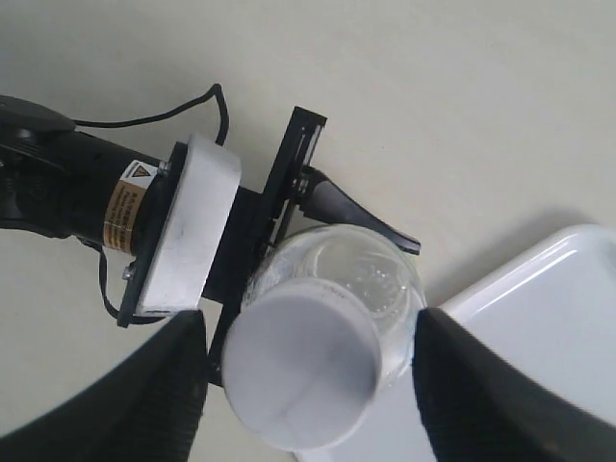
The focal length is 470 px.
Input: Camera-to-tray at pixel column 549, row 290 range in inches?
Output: roughly 12.4 inches
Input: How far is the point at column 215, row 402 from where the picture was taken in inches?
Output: roughly 14.1 inches
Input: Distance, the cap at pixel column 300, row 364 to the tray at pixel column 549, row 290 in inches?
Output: roughly 10.3 inches
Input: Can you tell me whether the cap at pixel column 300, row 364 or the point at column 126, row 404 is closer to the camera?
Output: the point at column 126, row 404
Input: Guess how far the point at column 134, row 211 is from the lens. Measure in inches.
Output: roughly 9.6 inches
